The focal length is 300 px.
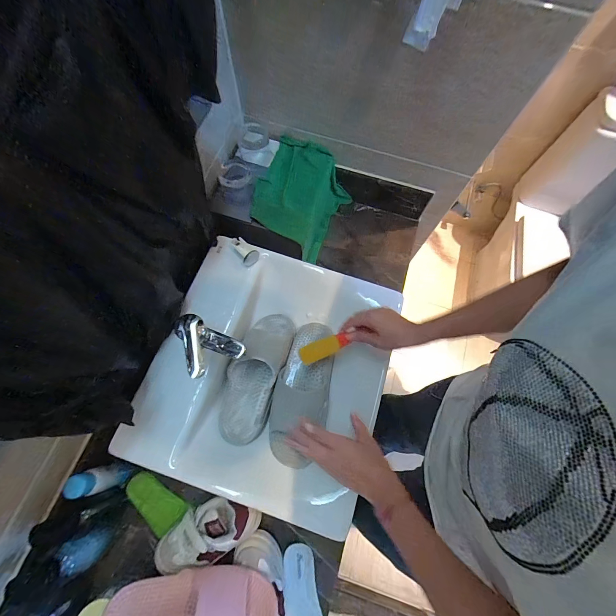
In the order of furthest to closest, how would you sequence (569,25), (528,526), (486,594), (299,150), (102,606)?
(299,150)
(102,606)
(569,25)
(486,594)
(528,526)

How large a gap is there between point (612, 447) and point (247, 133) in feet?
2.510

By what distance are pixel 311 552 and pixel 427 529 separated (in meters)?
0.315

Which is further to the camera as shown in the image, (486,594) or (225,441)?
(225,441)

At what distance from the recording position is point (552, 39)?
16.56 inches

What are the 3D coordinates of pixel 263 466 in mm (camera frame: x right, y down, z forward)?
(-77, 275, 516)

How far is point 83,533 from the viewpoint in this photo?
1.620 ft

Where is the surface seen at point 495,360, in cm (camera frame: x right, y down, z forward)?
(14.5, 4.1, 23.0)

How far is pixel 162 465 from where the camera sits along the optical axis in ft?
1.591

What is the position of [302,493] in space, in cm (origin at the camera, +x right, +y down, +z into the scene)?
(-1.0, 31.1, 50.0)

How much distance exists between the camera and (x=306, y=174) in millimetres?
763

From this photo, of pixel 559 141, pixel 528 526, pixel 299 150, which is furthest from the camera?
pixel 559 141

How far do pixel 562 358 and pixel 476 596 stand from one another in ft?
0.903

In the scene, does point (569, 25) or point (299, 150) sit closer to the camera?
point (569, 25)

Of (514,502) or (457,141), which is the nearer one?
(514,502)

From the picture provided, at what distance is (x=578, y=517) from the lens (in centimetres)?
15.5

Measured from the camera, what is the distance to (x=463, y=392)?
1.540 ft

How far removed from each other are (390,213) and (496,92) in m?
0.345

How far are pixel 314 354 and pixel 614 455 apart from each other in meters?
0.403

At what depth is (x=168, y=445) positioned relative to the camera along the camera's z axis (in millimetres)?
495

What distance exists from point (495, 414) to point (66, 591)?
672 millimetres

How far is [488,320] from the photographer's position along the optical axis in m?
0.427

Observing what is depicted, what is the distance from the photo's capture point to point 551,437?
181mm
